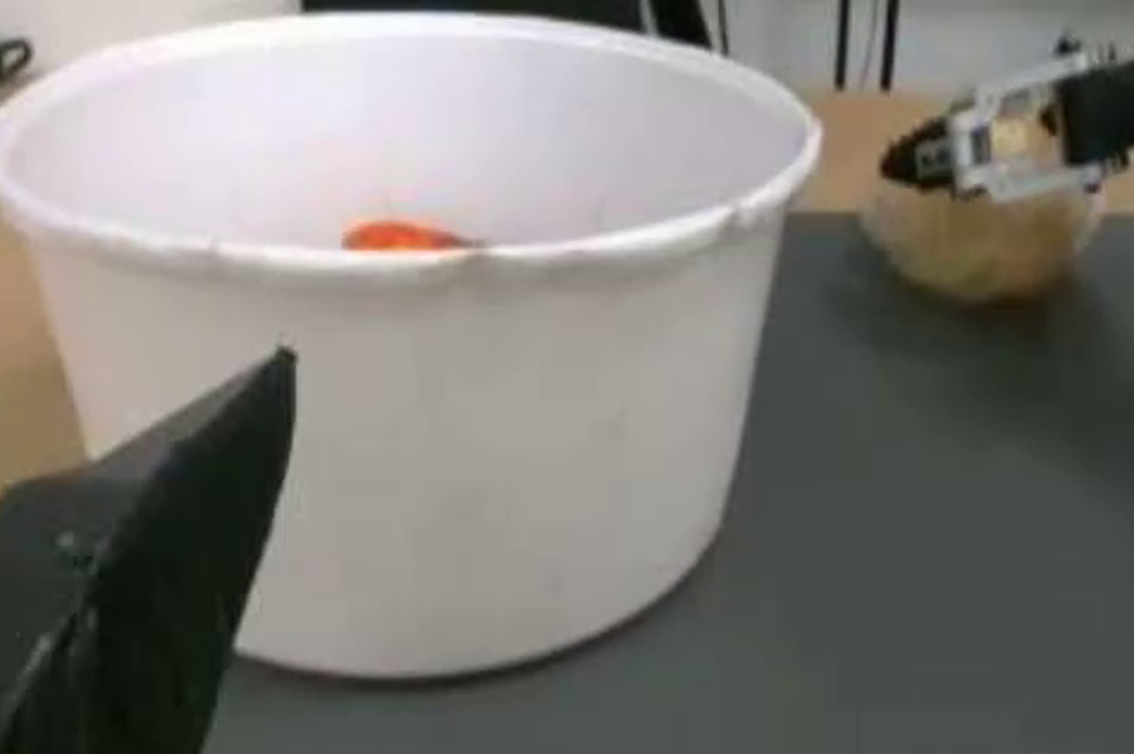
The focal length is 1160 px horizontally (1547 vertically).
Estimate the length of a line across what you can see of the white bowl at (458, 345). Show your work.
True size ≈ 17.2 cm
Edge pixels: (58, 345), (755, 345)
Size in the image = 755 - 58 = 697 px
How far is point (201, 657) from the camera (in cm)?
10.8
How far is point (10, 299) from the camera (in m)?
0.478
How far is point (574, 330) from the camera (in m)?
0.256
